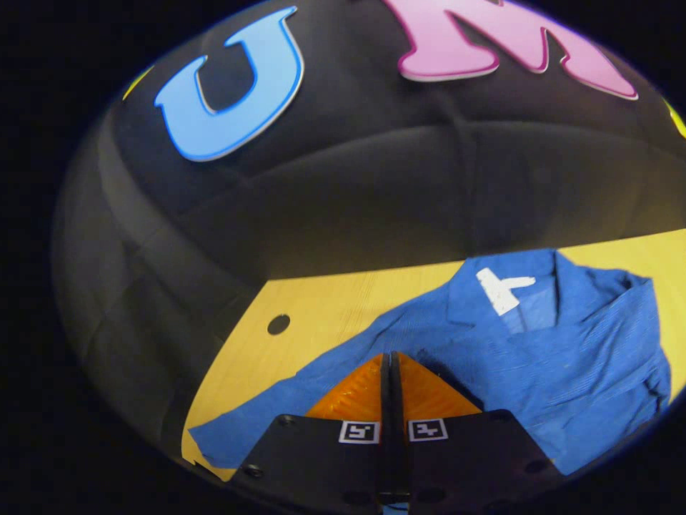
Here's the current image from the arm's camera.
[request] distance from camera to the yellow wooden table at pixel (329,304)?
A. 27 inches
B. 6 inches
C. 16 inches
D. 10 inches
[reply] C
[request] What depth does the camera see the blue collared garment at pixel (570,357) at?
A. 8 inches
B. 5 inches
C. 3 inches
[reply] B
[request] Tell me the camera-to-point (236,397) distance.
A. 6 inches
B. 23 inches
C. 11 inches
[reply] C
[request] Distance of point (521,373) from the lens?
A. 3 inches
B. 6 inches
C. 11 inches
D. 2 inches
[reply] B
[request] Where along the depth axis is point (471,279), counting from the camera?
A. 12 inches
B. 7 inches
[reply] A
